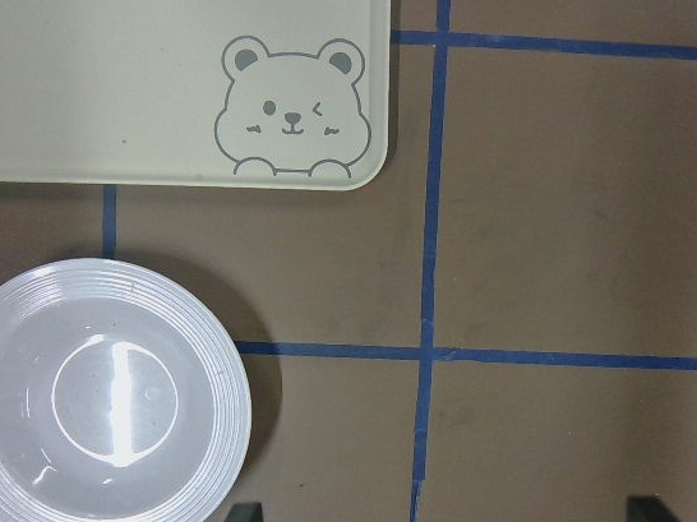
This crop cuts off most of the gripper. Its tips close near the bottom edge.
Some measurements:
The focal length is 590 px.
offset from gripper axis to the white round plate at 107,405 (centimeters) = left: 23.6, then down: 5.7
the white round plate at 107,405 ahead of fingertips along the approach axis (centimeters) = 29.2
